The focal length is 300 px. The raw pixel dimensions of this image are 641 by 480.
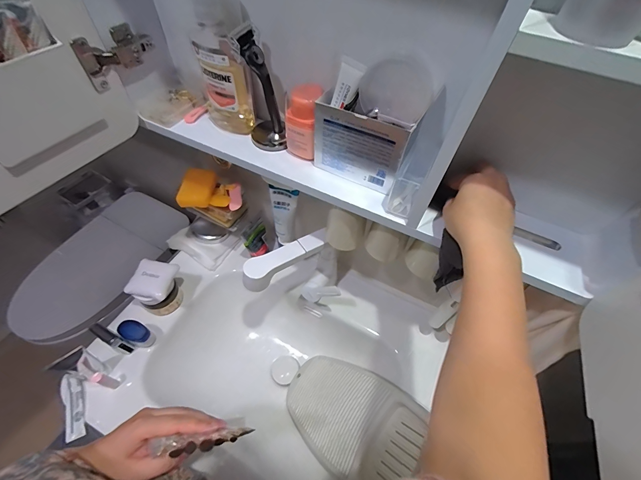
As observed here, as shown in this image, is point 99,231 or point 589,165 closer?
point 589,165

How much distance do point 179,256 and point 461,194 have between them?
64.7 centimetres

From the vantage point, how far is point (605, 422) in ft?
0.856

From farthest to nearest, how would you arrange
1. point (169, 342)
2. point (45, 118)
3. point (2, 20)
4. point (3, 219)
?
point (3, 219) > point (169, 342) > point (45, 118) > point (2, 20)

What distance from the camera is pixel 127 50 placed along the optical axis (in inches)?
15.81

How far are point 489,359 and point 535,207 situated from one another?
10.04 inches

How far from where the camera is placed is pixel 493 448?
202 millimetres

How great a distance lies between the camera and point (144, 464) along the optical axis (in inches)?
12.66

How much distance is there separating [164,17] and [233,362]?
0.673 m

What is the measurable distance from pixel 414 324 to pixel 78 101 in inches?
27.61

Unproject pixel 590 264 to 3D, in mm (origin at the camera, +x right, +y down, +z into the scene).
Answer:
(319, 29, 351)

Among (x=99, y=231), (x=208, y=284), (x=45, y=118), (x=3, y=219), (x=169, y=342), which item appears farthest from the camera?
(x=3, y=219)

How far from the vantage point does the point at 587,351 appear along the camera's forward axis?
303mm

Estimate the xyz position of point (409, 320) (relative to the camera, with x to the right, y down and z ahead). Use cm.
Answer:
(19.4, 17.6, 64.7)

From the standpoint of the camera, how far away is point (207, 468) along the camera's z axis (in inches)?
19.70

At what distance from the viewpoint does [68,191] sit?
1344 millimetres

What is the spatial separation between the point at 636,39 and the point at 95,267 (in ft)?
5.259

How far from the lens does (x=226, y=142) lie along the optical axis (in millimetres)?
470

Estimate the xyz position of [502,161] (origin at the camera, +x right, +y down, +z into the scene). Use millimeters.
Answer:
(232, -100, 378)

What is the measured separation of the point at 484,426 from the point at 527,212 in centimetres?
29.6

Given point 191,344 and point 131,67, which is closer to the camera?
point 131,67

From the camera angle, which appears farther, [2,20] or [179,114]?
[179,114]

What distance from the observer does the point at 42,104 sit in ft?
1.275
